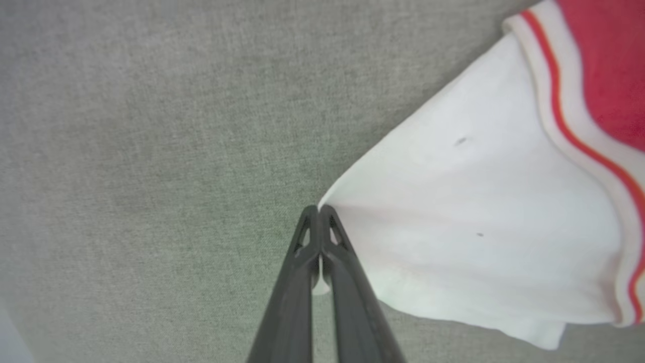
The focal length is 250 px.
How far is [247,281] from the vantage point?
0.13 m

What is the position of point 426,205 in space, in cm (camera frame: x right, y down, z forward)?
(4.6, 1.3, 11.0)

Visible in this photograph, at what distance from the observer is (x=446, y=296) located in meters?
0.12

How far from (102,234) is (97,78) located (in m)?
0.09

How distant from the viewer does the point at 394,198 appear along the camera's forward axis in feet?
0.36

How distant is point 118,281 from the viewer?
143mm

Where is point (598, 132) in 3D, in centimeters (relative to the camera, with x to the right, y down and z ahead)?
(11.1, -1.8, 9.4)

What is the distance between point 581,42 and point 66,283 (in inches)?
11.43

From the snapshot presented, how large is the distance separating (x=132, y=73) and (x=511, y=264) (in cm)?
20.4

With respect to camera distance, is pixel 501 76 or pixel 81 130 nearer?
pixel 501 76

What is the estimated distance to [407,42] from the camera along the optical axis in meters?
0.10

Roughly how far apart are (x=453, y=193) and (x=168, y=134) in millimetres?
139

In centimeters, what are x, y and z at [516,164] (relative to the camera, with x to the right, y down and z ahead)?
(8.5, -0.5, 10.6)

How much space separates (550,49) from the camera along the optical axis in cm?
9.2

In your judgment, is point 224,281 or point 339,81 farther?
point 224,281

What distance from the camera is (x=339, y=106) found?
10.8 cm

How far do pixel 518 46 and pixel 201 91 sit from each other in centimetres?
13.7

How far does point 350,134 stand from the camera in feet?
0.36

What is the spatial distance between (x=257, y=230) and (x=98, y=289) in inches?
4.50

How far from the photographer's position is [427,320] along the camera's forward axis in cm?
12.5

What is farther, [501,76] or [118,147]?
[118,147]
